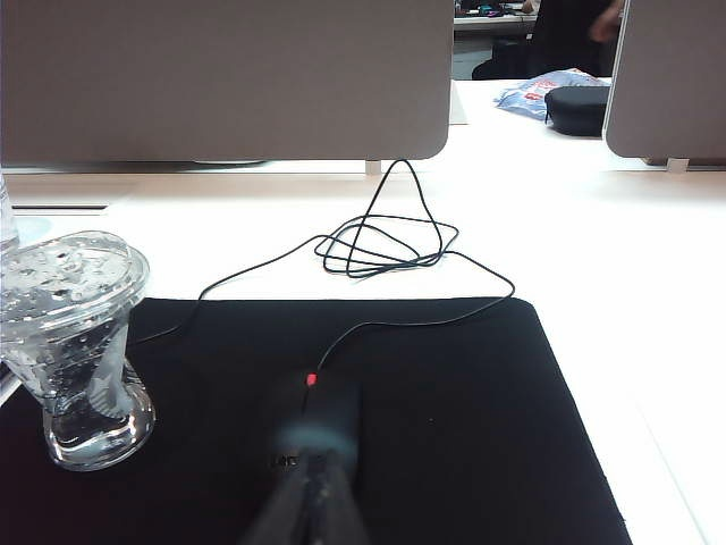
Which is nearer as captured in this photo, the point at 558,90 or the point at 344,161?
the point at 344,161

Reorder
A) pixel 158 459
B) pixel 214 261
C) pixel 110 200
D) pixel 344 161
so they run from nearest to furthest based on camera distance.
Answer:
pixel 158 459
pixel 214 261
pixel 110 200
pixel 344 161

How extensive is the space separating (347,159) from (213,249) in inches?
10.09

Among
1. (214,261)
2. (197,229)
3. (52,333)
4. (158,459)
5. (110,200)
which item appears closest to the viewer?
(52,333)

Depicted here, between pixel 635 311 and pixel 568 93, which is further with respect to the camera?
pixel 568 93

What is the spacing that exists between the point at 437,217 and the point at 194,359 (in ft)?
1.044

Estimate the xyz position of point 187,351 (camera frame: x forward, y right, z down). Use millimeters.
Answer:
(372, -131, 58)

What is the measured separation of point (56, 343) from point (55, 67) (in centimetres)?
59.8

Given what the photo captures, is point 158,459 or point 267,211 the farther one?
point 267,211

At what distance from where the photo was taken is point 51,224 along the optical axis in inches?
23.65

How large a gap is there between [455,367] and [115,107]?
600 millimetres

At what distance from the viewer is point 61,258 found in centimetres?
27.1

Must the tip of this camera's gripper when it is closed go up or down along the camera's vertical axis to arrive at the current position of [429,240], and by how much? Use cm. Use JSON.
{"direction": "up", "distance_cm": 6.9}

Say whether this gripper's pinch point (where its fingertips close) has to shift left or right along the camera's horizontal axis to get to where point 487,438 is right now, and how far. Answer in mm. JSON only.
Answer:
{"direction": "right", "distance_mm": 76}

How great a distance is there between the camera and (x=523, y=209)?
59.1 cm

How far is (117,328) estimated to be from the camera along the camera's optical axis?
0.252 metres

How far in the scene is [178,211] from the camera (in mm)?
619

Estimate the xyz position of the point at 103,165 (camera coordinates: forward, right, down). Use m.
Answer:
(0.774, -0.396, -0.158)

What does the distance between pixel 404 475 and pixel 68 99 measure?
68.5 centimetres

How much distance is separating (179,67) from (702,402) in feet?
2.150

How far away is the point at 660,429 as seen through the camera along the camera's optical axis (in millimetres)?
299

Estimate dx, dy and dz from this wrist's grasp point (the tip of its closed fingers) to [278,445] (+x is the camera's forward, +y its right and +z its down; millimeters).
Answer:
(160, -36, 49)

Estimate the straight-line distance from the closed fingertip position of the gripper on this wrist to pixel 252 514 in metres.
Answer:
0.187

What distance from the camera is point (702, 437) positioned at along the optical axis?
293 millimetres

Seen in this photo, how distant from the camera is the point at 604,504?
25.5 cm

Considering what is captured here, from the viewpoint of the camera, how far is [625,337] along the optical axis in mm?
376

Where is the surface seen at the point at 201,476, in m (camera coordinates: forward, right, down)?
(0.277, -0.090, 0.110)
